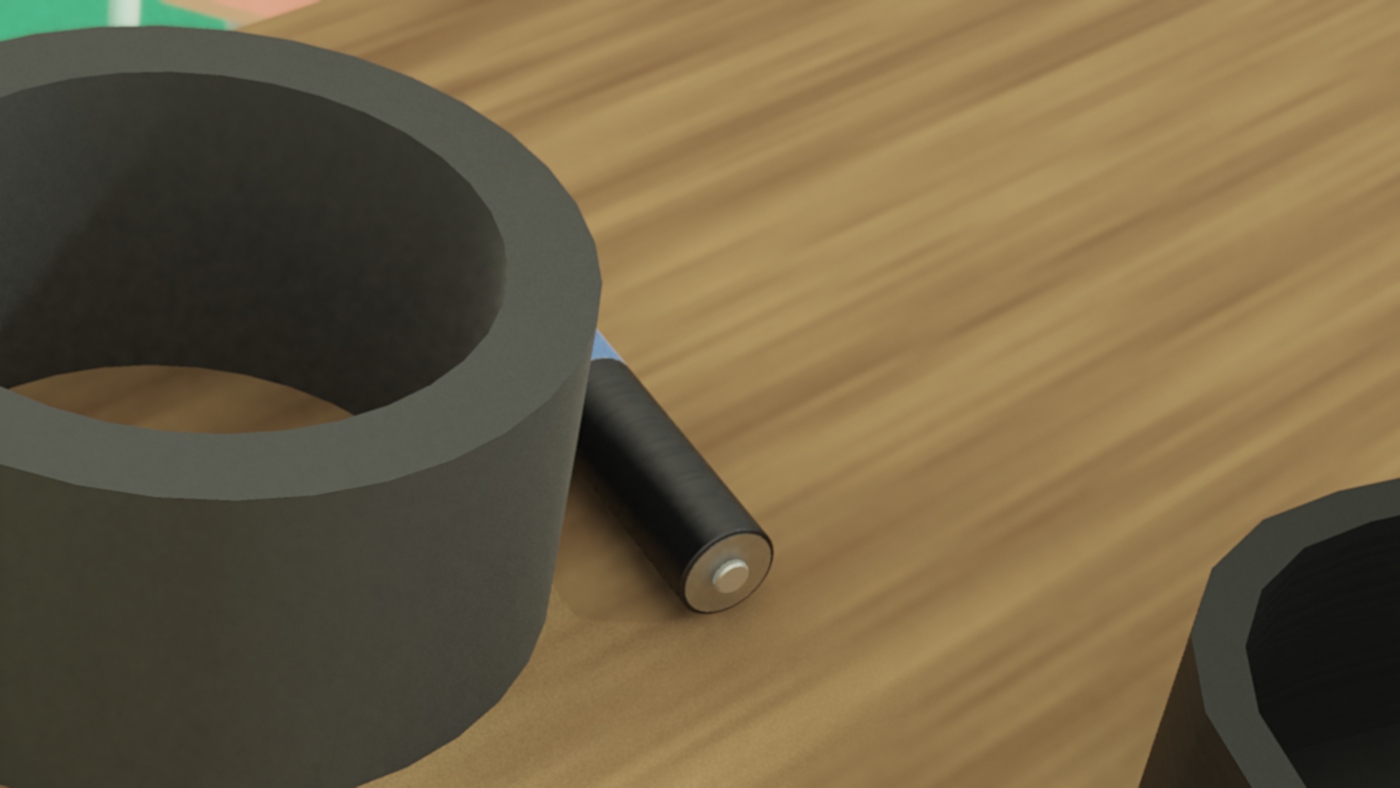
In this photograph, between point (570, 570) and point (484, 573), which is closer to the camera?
point (484, 573)

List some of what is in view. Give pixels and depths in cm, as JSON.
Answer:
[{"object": "battery", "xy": [666, 491], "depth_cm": 41.3}]

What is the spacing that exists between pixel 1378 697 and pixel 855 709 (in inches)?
2.69

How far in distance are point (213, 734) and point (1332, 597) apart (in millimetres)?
138

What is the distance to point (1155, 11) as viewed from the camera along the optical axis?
568 mm

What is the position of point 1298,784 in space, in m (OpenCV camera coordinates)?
(0.065, 0.043, 0.342)

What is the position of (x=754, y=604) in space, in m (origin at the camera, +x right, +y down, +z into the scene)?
(0.007, 0.028, 0.418)

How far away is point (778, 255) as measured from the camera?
0.485m

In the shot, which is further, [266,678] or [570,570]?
[570,570]

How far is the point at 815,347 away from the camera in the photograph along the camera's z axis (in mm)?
467

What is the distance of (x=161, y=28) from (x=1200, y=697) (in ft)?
0.542

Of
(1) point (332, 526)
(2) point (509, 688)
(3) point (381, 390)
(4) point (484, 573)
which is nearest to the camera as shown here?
(1) point (332, 526)

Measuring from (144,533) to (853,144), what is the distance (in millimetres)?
199

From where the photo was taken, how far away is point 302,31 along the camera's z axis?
515 mm

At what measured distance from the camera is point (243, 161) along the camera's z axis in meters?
0.418

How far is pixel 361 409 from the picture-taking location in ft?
1.426

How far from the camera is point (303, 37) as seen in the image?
51.4 centimetres

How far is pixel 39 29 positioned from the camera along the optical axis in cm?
219.5
